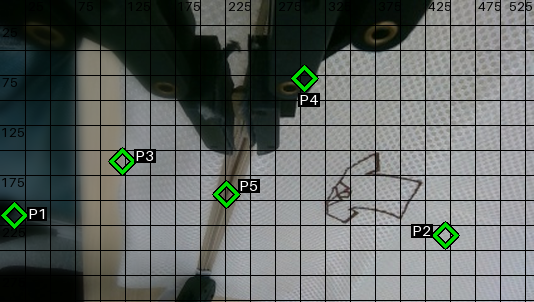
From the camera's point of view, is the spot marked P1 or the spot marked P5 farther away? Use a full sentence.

Out of the spot marked P5 and the spot marked P1, the one further from the camera is the spot marked P1.

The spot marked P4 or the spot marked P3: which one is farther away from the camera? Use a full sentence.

When the spot marked P4 and the spot marked P3 are compared by camera distance, the farther is the spot marked P3.

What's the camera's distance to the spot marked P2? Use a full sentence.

In this image, the depth of the spot marked P2 is roughly 21.5 centimeters.

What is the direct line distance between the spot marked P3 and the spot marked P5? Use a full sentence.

distance from the spot marked P3 to the spot marked P5 is roughly 7.5 centimeters

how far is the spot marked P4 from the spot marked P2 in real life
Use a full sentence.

Taking depth into account, the spot marked P2 and the spot marked P4 are 21.5 centimeters apart.

